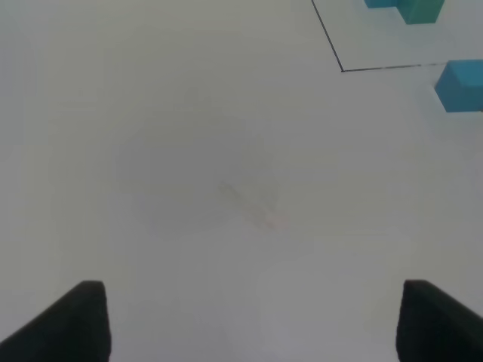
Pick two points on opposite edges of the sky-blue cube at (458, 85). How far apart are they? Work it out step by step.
True size ≈ 5.5 cm
Edge pixels: (458, 60), (458, 111)
Apparent size = 111 - 60 = 51 px
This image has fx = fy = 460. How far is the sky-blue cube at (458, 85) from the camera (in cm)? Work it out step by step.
Distance from the camera = focal length × true size / apparent size = 460 × 5.5 / 51 = 49.6 cm
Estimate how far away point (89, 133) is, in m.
0.440
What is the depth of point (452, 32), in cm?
60.3
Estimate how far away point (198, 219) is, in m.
0.397
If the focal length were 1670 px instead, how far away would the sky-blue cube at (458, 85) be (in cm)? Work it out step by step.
Distance from the camera = focal length × true size / apparent size = 1670 × 5.5 / 51 = 180.1 cm
